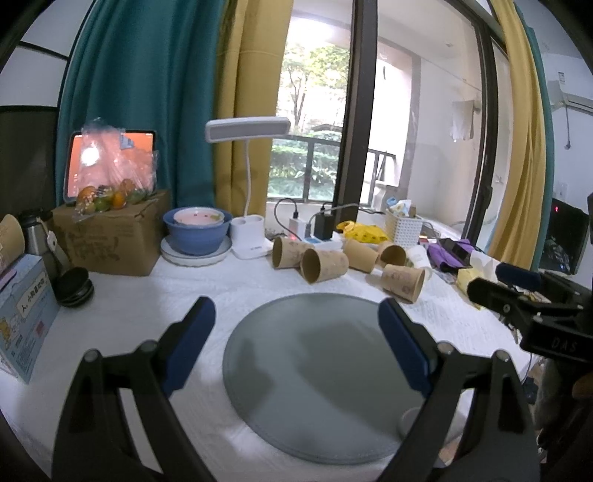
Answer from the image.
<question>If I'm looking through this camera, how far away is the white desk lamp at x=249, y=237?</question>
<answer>The range from the camera to the white desk lamp at x=249, y=237 is 21.8 inches.</answer>
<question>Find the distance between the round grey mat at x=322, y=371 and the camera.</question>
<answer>The distance between the lens and the round grey mat at x=322, y=371 is 10.2 inches.</answer>
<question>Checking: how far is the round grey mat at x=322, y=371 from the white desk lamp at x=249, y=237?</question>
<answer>The segment joining the round grey mat at x=322, y=371 and the white desk lamp at x=249, y=237 has a length of 14.7 inches.</answer>
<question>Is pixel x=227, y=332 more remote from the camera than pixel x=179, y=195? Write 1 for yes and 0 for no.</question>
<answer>0</answer>
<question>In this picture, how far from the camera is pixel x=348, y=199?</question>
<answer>Looking through the camera, pixel x=348, y=199 is about 28.0 inches away.</answer>
